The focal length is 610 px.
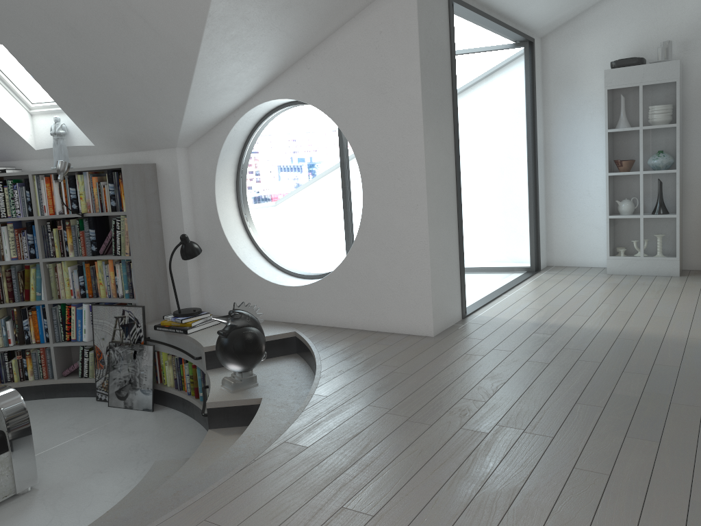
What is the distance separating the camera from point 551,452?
2457 millimetres

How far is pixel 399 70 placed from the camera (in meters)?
4.09

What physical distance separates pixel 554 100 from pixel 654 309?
279 centimetres

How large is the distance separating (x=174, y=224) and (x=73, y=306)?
3.90 ft

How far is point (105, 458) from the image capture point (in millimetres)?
4233

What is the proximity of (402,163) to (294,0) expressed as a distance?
1.26 metres

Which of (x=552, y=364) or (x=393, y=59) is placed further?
(x=393, y=59)

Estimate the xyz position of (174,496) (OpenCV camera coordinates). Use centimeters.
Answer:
(-77, 110, 264)

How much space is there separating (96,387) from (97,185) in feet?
5.85

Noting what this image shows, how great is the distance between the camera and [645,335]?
155 inches

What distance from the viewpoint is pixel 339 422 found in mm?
2891

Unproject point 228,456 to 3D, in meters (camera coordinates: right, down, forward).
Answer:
(-0.60, 1.04, 2.99)

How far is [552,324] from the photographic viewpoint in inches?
171

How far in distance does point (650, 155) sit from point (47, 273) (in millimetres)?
25614

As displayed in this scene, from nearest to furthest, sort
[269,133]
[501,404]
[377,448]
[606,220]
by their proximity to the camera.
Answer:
[377,448]
[501,404]
[606,220]
[269,133]

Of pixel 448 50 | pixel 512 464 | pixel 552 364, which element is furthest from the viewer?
pixel 448 50

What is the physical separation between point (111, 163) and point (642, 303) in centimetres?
469

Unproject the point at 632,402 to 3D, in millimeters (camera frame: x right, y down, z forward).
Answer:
(1346, 752, 2899)

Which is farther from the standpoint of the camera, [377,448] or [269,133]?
[269,133]

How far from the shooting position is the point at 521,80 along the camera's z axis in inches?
1066

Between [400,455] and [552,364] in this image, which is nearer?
[400,455]

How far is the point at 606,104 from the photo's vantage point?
586 centimetres

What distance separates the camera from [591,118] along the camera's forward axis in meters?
6.30
